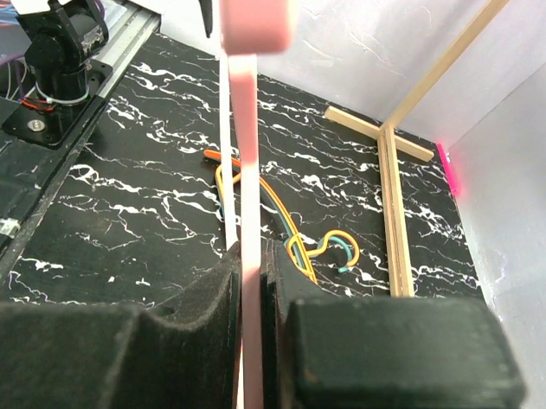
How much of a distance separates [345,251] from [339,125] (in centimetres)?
32.3

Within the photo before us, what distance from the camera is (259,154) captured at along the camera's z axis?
591mm

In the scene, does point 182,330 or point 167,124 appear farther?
point 167,124

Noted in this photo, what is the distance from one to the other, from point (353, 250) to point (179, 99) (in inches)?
15.40

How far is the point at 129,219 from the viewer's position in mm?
436

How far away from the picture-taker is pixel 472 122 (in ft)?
2.612

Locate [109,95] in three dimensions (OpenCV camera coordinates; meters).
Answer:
(-0.261, -0.174, 0.542)

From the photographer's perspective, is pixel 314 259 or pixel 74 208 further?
pixel 314 259

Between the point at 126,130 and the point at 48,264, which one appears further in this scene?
the point at 126,130

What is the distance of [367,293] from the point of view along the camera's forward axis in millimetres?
512

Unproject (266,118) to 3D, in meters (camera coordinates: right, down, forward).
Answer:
(-0.012, -0.166, 0.655)

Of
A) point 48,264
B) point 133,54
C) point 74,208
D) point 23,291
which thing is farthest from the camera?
point 133,54

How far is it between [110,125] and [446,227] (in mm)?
637

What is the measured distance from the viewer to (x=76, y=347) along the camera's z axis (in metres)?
0.031

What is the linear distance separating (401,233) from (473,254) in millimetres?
220

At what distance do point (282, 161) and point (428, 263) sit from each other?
1.039 feet

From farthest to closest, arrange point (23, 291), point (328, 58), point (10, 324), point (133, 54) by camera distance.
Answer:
point (328, 58), point (133, 54), point (23, 291), point (10, 324)

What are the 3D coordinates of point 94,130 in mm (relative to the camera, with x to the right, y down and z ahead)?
(-258, -108, 493)

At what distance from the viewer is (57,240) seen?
0.389 metres

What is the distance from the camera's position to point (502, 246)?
2.061ft

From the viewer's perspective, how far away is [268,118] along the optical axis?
657 mm

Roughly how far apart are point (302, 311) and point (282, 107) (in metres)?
0.686

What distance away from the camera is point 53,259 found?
0.376 metres
